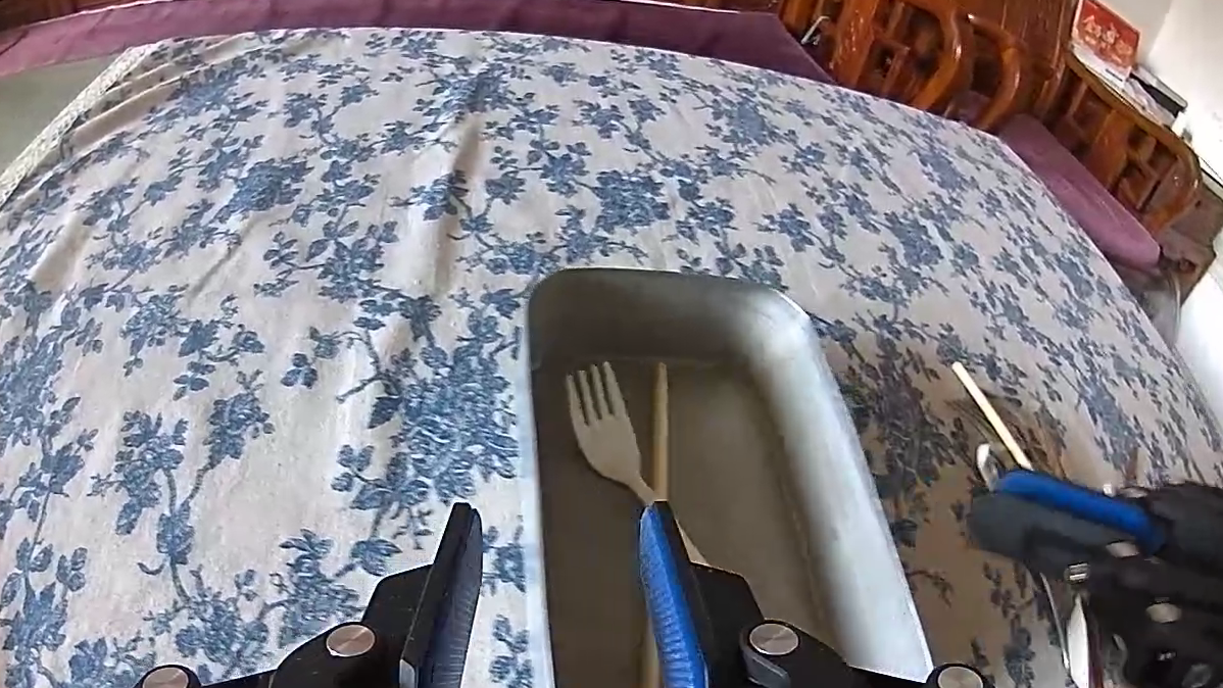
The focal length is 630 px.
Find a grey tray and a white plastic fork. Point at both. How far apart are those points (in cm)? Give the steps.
Grey tray: pixel (777, 501), depth ≈ 25.6 cm
White plastic fork: pixel (601, 424), depth ≈ 25.1 cm
Gap across the image ≈ 8.5 cm
Depth gap = 25.6 - 25.1 = 0.5 cm
Distance = √(gap across the image² + depth gap²) = √(8.5² + 0.5²) = 8.5 cm
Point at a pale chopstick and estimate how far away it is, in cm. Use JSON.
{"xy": [986, 409], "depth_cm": 28.1}
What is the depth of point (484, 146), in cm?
40.4
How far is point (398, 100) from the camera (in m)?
0.436
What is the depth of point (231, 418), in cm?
24.3
